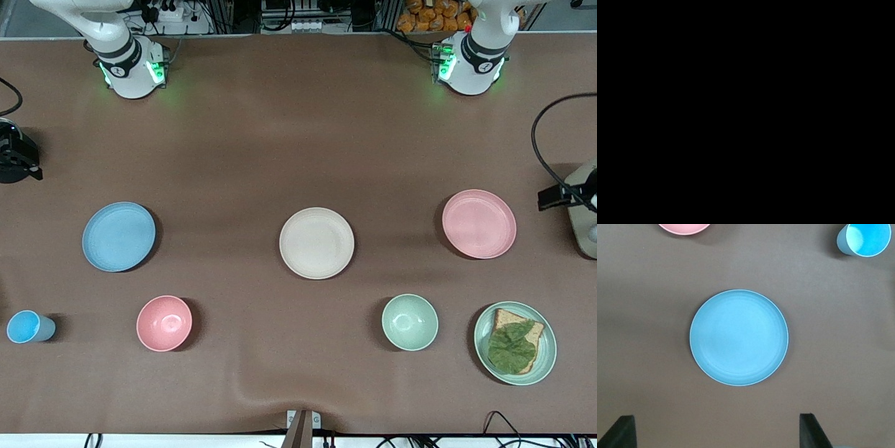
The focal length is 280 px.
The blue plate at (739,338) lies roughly 425mm from the fingertips.
